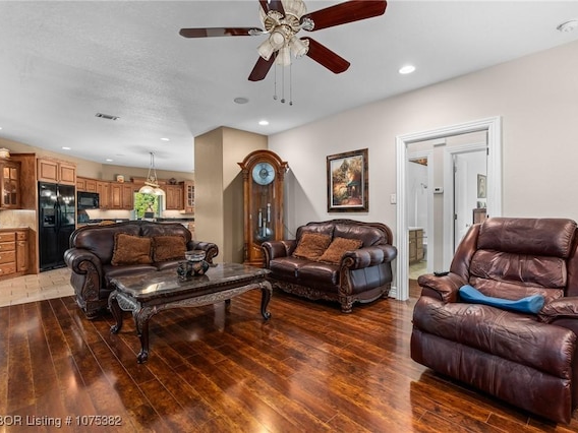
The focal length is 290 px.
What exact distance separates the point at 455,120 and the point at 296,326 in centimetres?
290

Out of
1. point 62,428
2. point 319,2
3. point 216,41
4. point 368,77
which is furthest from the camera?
point 368,77

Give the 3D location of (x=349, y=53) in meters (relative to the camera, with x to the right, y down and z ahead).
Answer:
(0.58, -1.57, 2.76)

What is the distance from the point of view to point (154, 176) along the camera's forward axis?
366 inches

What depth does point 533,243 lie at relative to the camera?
2.27m

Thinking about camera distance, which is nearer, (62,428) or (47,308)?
(62,428)

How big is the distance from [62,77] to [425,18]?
3.69m

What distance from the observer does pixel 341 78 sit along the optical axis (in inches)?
130

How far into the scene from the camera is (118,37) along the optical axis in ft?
8.12

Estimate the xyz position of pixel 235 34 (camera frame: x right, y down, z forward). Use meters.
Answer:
(-0.35, -1.19, 1.88)

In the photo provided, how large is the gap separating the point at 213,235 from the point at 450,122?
4041 millimetres

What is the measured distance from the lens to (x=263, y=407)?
1688 millimetres

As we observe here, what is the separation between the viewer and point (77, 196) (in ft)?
23.7

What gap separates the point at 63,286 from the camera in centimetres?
468

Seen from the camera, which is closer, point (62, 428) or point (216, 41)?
point (62, 428)

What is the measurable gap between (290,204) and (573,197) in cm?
366

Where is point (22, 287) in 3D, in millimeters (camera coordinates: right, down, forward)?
(-4261, 1131, 4611)

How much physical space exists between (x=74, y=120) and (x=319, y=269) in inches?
179

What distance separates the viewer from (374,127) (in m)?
4.04

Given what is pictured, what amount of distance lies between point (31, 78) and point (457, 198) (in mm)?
6105

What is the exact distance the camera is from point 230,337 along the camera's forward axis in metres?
2.63

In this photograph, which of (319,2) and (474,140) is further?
(474,140)

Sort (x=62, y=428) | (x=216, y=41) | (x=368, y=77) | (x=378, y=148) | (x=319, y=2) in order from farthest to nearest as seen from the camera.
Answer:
(x=378, y=148)
(x=368, y=77)
(x=216, y=41)
(x=319, y=2)
(x=62, y=428)
